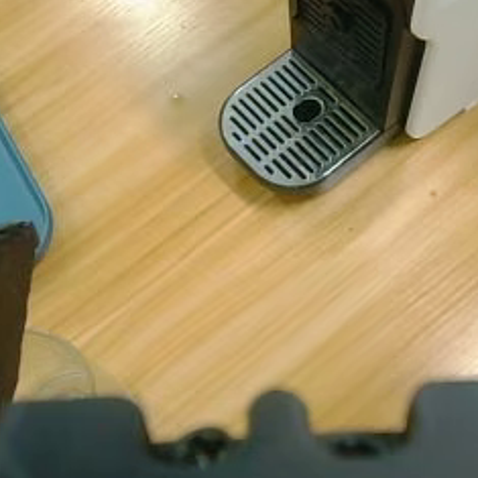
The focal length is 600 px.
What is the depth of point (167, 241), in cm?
37.0
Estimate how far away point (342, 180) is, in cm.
37.7
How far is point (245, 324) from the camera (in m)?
0.349
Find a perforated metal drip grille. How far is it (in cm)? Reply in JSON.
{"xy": [289, 127], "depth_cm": 36.5}
